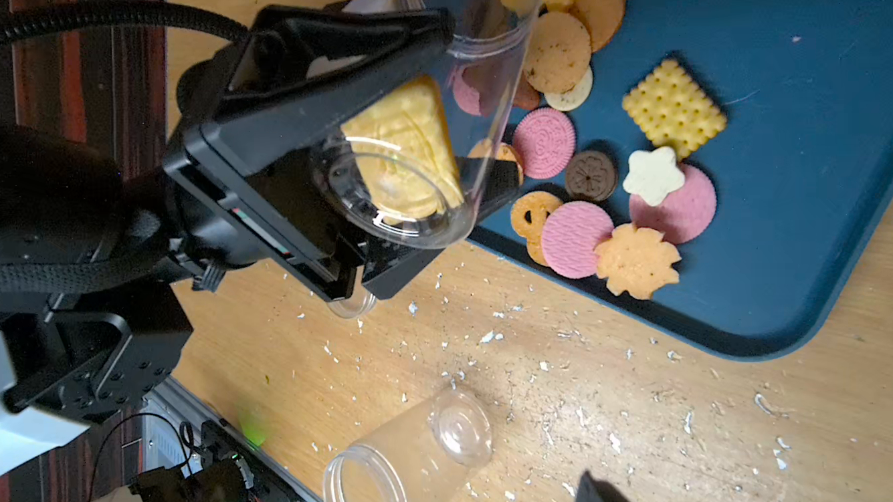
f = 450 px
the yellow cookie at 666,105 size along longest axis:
4.6 centimetres
